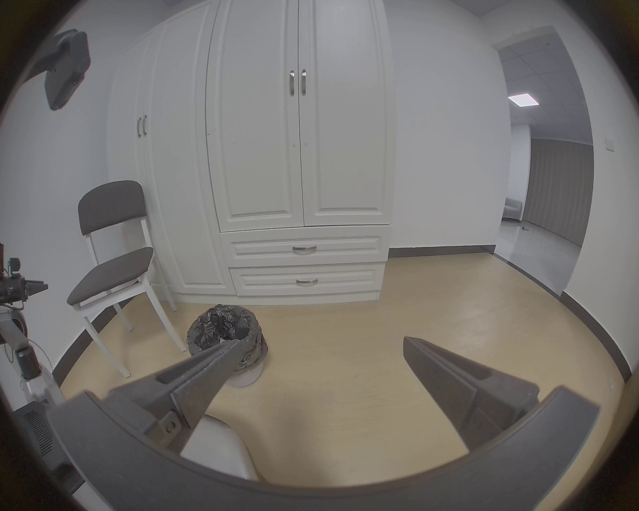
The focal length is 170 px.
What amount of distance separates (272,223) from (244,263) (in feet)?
0.839

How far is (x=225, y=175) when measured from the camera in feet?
2.079

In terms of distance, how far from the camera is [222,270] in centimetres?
82.5

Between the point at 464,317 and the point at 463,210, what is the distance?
3.412 ft

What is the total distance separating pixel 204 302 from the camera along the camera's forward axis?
0.927 meters

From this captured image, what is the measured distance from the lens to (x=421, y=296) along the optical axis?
3.140ft

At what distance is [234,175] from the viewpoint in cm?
63.7

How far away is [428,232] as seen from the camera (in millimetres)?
1359

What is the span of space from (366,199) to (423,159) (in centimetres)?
85.3

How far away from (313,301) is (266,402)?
1.803ft

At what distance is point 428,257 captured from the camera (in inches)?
56.58

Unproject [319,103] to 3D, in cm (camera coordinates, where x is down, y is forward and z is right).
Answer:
(-58.7, 53.1, -0.3)

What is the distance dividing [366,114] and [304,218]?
501 mm

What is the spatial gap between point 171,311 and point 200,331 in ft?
2.136

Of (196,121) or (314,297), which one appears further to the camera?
(314,297)

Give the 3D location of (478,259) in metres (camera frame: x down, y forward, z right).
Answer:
(0.037, 1.366, 1.600)

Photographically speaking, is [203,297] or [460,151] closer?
[203,297]

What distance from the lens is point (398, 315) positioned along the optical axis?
0.838 meters

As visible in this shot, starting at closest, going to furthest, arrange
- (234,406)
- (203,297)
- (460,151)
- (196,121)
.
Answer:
(234,406) < (196,121) < (203,297) < (460,151)

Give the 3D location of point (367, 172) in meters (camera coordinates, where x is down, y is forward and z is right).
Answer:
(-0.343, 0.656, 0.197)

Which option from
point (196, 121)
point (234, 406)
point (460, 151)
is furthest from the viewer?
point (460, 151)

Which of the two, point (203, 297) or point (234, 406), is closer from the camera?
point (234, 406)

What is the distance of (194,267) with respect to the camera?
813 mm
